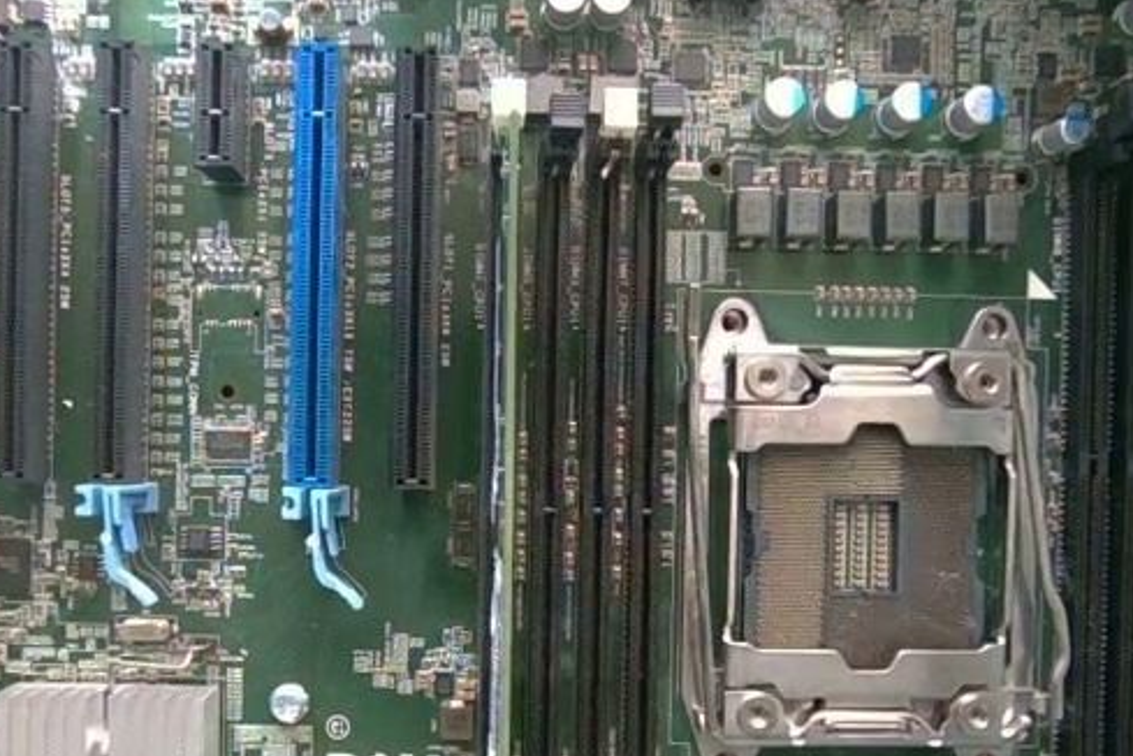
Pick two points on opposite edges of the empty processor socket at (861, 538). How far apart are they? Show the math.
Physical size: about 8.4 cm
Opposite edges: (861, 349), (861, 745)
Size in the image = 745 - 349 = 396 px
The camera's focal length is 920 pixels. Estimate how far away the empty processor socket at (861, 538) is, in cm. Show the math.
Depth = focal length * physical size / size in the image = 920 * 8.4 / 396 = 19.5 cm
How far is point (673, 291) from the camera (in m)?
0.197
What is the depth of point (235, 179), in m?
0.194
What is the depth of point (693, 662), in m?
0.195
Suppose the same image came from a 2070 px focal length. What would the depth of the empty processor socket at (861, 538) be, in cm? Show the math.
Depth = focal length * physical size / size in the image = 2070 * 8.4 / 396 = 43.9 cm
